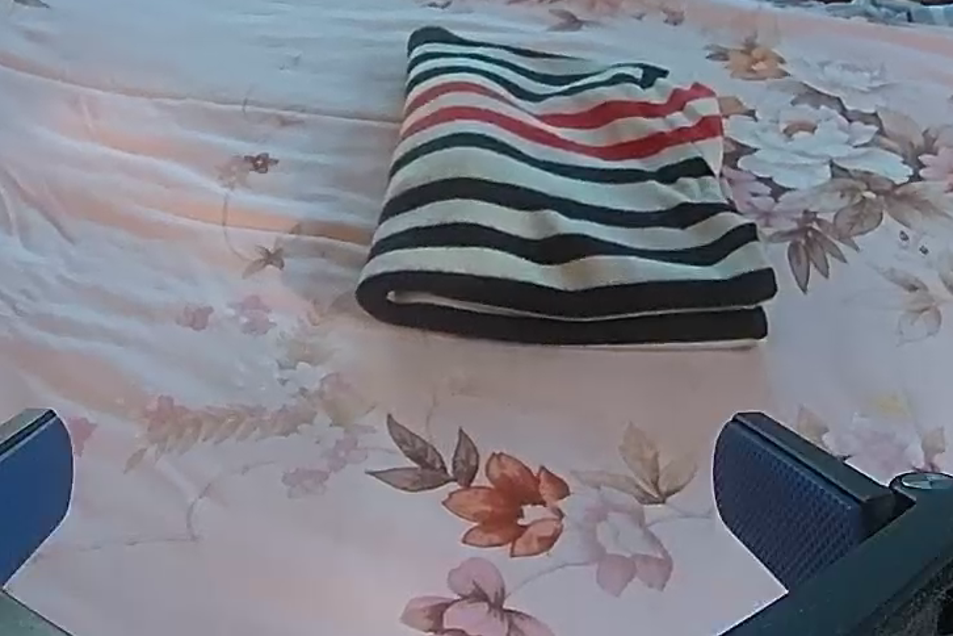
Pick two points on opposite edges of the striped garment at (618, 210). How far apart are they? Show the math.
True size: about 21.8 cm
Endpoints: (391, 171), (756, 235)
Apparent size = sqrt((756 - 391)^2 + (235 - 171)^2) = 371 px
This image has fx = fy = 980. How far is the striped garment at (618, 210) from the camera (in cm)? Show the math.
Distance from the camera = focal length * true size / apparent size = 980 * 21.8 / 371 = 57.6 cm
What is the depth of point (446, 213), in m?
0.547
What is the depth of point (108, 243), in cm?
54.3
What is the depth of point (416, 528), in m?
0.411
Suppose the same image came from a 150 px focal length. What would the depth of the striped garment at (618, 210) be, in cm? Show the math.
Distance from the camera = focal length * true size / apparent size = 150 * 21.8 / 371 = 8.8 cm
